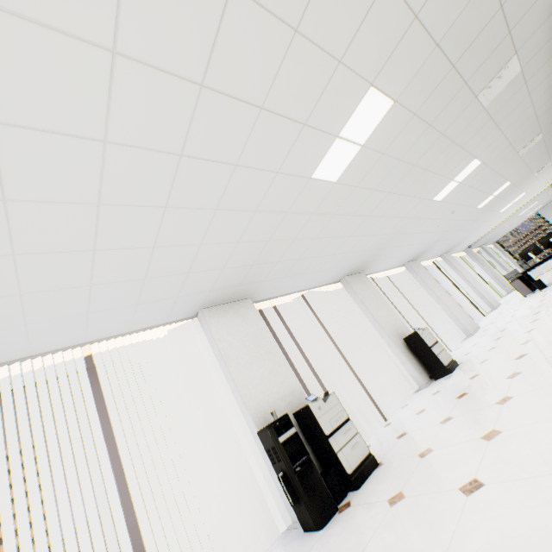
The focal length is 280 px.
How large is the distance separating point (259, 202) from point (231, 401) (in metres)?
2.82

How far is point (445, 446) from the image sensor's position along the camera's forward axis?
9.50 ft

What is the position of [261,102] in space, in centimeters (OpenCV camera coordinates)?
(-11, -130, 206)

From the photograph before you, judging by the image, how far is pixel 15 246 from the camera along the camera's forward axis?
1.97 metres

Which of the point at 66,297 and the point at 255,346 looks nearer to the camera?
the point at 66,297

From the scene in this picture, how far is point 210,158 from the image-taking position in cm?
222

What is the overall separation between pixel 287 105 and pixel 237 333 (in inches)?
126

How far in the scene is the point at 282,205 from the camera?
3234 millimetres

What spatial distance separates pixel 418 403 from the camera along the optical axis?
16.6 ft

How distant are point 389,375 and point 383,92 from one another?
5.82 m

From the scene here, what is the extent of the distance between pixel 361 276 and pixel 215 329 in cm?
470

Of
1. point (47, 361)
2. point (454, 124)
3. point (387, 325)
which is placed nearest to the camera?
point (47, 361)

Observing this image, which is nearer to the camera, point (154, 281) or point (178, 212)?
point (178, 212)

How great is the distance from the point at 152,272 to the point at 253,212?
1.27 metres

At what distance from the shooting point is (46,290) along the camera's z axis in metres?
2.43

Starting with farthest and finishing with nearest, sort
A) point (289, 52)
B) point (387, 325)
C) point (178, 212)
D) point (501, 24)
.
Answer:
point (387, 325) → point (501, 24) → point (178, 212) → point (289, 52)

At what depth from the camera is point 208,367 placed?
14.3ft

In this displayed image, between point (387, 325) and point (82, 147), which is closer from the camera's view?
point (82, 147)

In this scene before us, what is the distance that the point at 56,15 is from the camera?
4.02 feet

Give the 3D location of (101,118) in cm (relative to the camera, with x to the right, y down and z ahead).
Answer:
(-103, -92, 162)

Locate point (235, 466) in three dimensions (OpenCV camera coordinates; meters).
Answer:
(-0.60, 2.77, 4.02)

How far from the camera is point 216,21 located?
153 centimetres

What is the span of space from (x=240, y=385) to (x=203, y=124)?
10.5 ft
